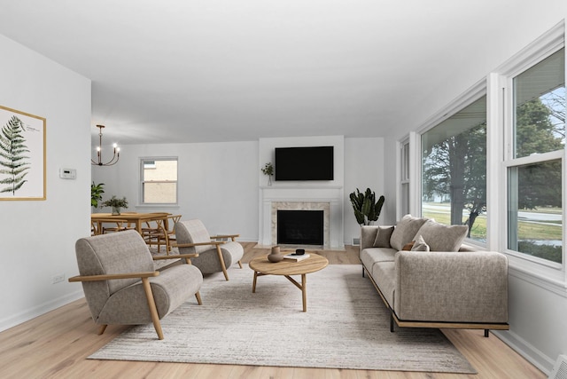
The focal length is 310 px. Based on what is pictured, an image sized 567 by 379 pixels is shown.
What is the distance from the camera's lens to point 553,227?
6.73ft

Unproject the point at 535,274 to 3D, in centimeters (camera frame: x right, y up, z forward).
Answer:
(166, -56, 203)

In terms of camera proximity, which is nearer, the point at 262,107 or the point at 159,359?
the point at 159,359

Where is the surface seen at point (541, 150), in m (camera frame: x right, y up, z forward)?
(1.82, 0.28, 2.17)

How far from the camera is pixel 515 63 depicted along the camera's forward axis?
7.65ft

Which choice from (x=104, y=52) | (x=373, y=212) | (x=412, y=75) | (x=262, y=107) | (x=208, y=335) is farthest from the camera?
(x=373, y=212)

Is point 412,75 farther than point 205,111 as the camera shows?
No

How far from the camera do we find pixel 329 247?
6.63m

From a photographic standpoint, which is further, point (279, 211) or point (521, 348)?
point (279, 211)

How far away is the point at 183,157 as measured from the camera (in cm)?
762

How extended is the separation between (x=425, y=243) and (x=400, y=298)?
73 cm

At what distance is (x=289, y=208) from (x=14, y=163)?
4872 millimetres

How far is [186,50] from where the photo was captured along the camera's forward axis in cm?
281

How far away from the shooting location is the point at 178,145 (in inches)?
301

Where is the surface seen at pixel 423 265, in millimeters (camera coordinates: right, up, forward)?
(1002, -544, 2195)

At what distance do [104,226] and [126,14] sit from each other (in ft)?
23.0

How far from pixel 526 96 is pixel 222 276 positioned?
3778 mm

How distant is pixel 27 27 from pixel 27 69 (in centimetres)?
54

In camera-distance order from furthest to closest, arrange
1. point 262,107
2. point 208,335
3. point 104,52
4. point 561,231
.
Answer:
point 262,107
point 104,52
point 208,335
point 561,231

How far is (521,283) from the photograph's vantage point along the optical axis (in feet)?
7.23

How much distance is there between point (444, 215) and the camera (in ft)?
12.5

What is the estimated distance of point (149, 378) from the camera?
6.14 feet

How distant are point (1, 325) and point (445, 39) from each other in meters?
4.44
